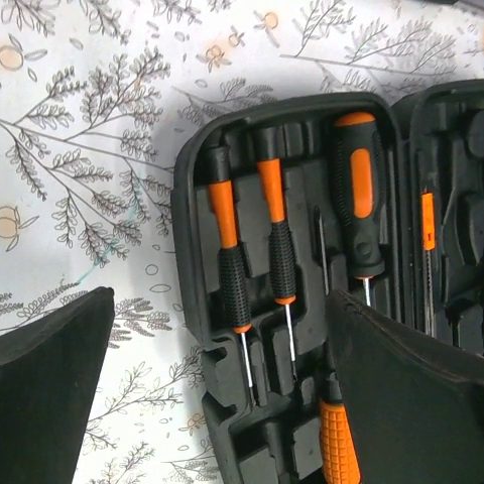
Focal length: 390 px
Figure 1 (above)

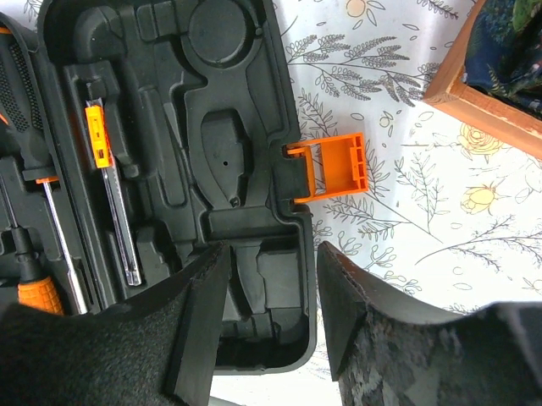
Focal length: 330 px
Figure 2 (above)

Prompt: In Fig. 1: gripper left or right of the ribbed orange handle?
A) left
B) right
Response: A

